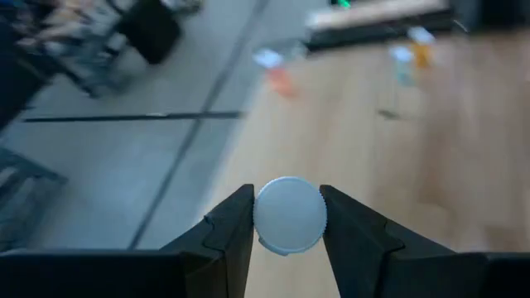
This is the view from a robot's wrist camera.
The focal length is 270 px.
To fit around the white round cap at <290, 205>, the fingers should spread 2.4 centimetres.
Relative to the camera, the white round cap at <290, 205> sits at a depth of 9.1 centimetres.
